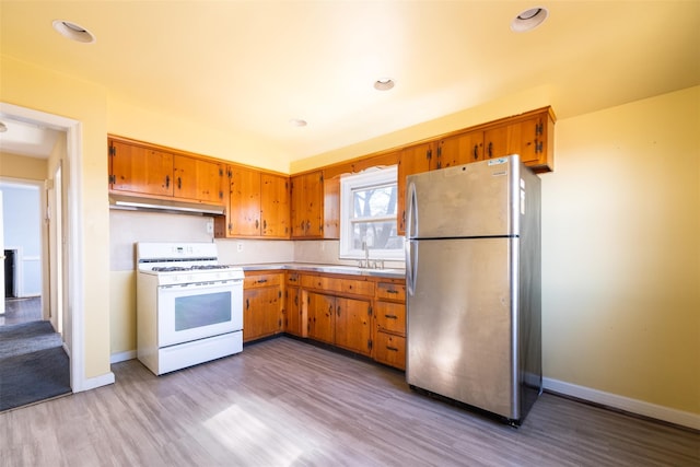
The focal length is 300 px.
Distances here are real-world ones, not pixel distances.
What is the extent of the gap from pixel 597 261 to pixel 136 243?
14.4 ft

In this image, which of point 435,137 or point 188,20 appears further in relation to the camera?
point 435,137

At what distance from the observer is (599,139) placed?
2.46 meters

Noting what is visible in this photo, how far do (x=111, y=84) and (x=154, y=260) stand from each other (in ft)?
5.66

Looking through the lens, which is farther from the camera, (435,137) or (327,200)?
(327,200)

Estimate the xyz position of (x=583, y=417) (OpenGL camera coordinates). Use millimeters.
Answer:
(1685, -1326, -2172)

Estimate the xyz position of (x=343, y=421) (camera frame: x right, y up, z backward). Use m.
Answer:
(-0.04, -1.31, -2.09)

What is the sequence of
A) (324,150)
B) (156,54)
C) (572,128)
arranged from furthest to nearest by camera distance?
(324,150)
(572,128)
(156,54)

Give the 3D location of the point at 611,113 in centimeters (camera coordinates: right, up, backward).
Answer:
(211, 97, -242)

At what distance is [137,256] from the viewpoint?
3205 millimetres

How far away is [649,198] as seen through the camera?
2277 mm

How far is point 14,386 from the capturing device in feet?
8.34

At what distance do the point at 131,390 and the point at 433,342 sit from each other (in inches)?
98.2

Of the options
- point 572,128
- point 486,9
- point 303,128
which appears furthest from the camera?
point 303,128

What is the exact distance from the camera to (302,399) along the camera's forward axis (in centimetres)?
237

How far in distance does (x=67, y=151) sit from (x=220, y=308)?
76.6 inches

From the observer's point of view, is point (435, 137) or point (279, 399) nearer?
point (279, 399)

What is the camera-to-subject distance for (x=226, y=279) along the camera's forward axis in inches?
128

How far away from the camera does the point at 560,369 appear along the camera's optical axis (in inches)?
101

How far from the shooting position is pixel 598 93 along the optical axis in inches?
88.6

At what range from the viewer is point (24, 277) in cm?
666

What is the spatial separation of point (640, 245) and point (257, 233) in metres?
3.86

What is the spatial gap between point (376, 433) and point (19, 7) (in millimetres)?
3305
